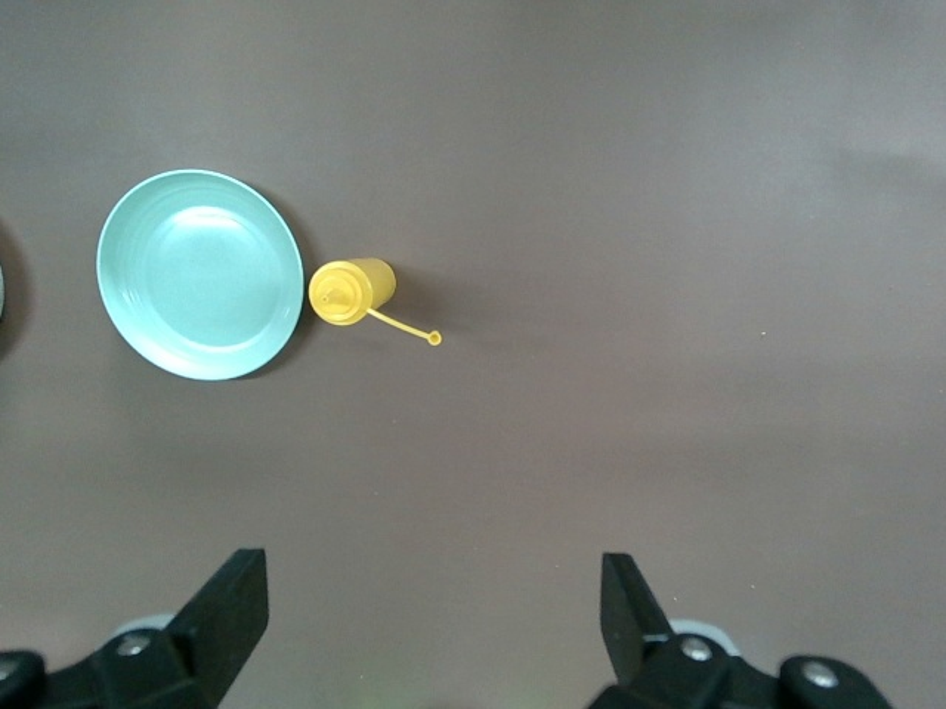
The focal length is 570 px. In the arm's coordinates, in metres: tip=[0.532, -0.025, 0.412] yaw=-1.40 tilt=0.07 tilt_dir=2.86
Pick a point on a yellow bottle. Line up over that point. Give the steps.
Yellow bottle: pixel (349, 288)
Spot straight below the gripper: (474, 343)
Gap right in the picture ≈ -0.084 m
Gap up in the picture ≈ 0.064 m
Picture right, in the arm's axes = (cos(yaw), sin(yaw)) = (cos(-1.40), sin(-1.40)) = (0.170, -0.985)
Picture up, in the arm's axes = (-sin(yaw), cos(yaw)) = (0.985, 0.170)
Move = gap right × picture right + gap up × picture up = -0.084 × (0.170, -0.985) + 0.064 × (0.985, 0.170) = (0.049, 0.094) m
New position = tip + move = (0.532, -0.025) + (0.049, 0.094) = (0.581, 0.069) m
Length of the move = √(0.049² + 0.094²) = 0.106 m
Lined up to begin with (within 0.02 m)? 0.106 ≥ 0.02, so no
